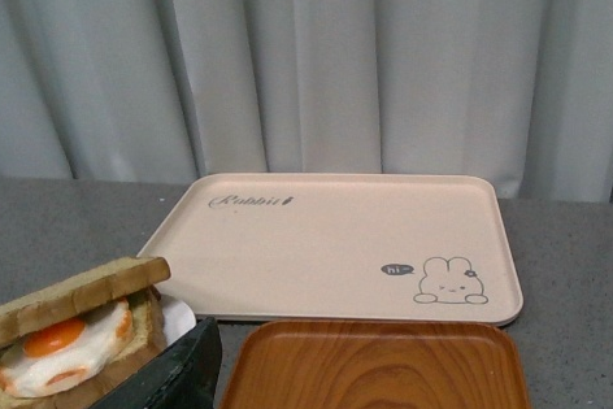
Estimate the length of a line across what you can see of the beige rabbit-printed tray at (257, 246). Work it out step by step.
Physical size: about 37.9 cm
Edges: (146, 244), (509, 250)
Size in the image = sqrt((509 - 146)^2 + (250 - 244)^2) = 363 px
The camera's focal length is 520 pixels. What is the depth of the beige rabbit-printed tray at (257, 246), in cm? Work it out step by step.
Distance = focal length * physical size / size in the image = 520 * 37.9 / 363 = 54.3 cm
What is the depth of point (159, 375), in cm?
7.9
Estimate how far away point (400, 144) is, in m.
0.639
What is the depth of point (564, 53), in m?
0.567
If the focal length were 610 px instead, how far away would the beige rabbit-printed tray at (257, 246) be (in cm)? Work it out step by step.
Distance = focal length * physical size / size in the image = 610 * 37.9 / 363 = 63.7 cm
